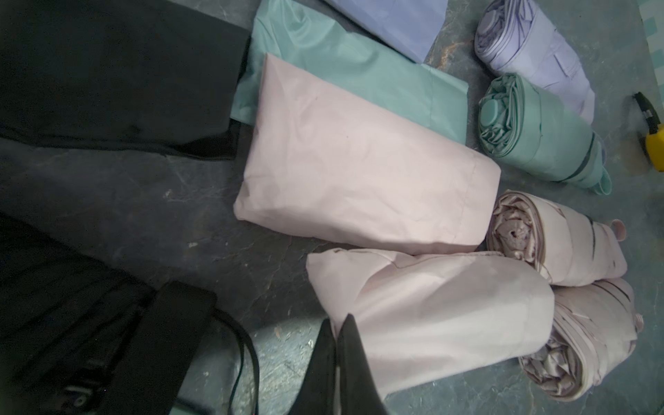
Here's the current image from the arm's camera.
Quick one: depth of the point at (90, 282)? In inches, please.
3.5
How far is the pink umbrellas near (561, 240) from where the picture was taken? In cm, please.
17.2
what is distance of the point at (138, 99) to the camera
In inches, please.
3.9
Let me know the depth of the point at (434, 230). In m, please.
0.163
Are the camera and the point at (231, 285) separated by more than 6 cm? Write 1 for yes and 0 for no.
1
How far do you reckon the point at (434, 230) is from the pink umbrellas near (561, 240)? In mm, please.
99
